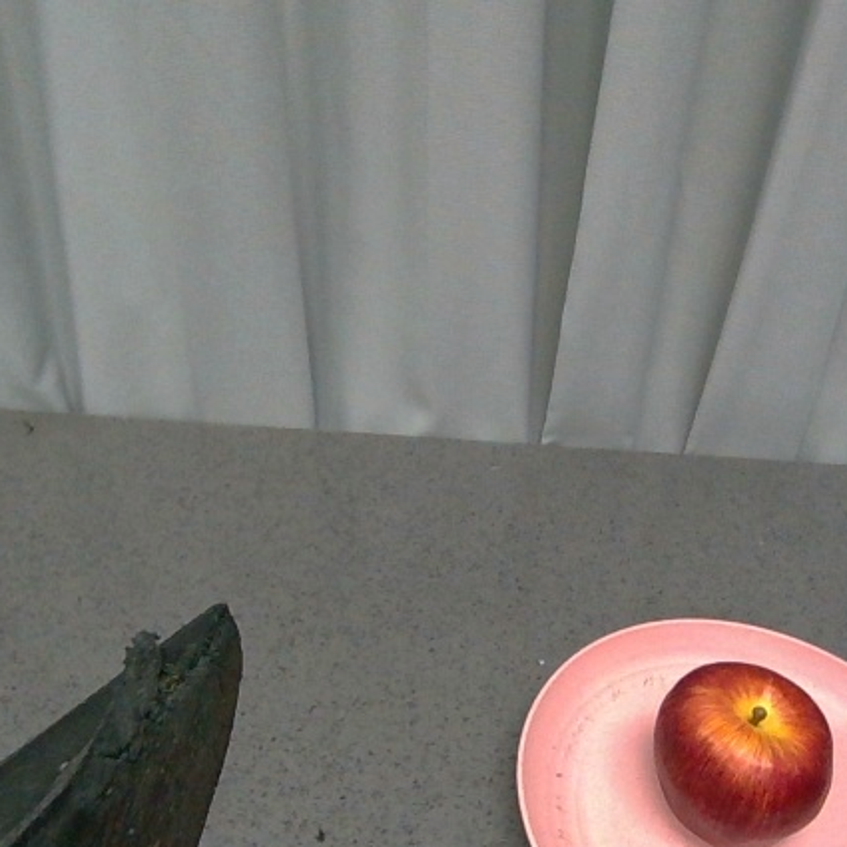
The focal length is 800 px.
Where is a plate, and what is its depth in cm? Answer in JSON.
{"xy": [594, 800], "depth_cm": 39.4}
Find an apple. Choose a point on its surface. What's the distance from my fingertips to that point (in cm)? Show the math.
Where the fingertips would meet: at (571, 635), depth ≈ 10.2 cm
Apple: at (744, 758), depth ≈ 34.2 cm
Forward = object depth - fingertip depth = 34.2 - 10.2 = 24.0 cm
Right of the fingertips ≈ 9.9 cm
Down from the fingertips ≈ 9.7 cm
Total distance = √(forward² + right² + down²) = √(24.0² + 9.9² + 9.7²) = 27.7 cm
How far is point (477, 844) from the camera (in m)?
0.377
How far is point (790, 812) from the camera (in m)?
0.340
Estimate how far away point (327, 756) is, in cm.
41.5
